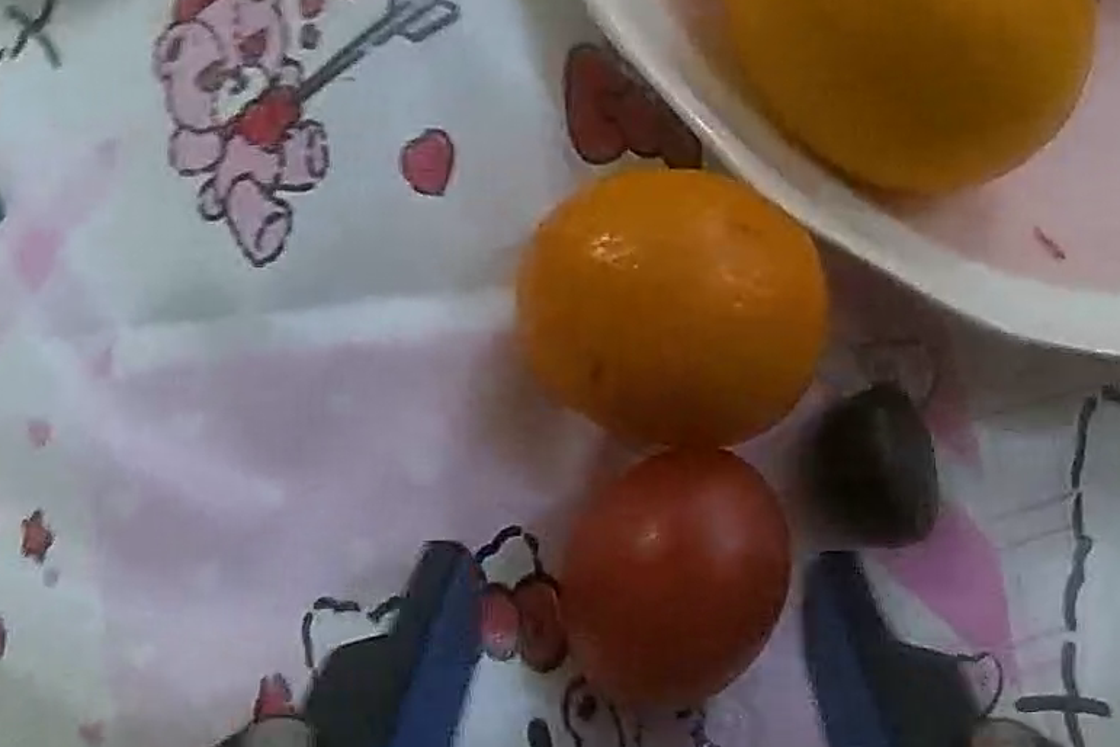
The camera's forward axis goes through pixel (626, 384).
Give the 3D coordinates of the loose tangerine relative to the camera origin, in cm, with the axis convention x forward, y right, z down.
(11.1, 0.5, -0.4)
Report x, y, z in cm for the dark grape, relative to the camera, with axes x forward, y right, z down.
(13.1, 3.5, 1.8)
